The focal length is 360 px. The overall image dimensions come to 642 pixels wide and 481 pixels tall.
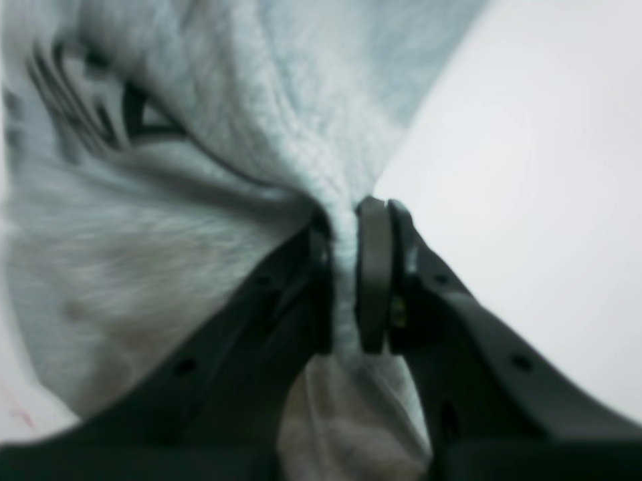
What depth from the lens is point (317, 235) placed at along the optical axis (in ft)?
0.337

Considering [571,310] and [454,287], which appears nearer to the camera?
[454,287]

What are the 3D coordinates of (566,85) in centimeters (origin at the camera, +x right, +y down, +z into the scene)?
(7.8, -4.9, 10.8)

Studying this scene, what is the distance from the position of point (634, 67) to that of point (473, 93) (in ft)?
0.152

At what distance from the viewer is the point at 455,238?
0.133 meters

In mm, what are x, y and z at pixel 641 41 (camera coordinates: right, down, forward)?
(94, -59, 97)

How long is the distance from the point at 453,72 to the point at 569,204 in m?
0.059

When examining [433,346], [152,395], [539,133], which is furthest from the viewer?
[539,133]

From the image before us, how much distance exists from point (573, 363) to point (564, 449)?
0.358 ft

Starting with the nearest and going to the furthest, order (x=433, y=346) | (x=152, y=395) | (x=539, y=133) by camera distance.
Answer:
(x=152, y=395) → (x=433, y=346) → (x=539, y=133)

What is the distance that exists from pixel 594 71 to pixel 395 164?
67mm

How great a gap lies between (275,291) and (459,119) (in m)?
0.089

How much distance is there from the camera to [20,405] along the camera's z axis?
30.4cm

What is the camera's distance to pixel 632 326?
0.363 ft

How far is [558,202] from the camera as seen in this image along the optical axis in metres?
0.115

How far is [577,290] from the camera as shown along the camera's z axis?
0.117m

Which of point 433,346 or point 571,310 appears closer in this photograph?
point 433,346

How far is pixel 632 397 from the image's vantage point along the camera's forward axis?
114 millimetres

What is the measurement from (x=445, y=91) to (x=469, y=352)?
0.091 m

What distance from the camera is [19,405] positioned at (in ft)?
1.001

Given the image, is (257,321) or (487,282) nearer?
(257,321)

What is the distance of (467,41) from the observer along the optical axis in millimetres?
116

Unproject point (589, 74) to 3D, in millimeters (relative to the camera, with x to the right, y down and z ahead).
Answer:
(83, -52, 104)
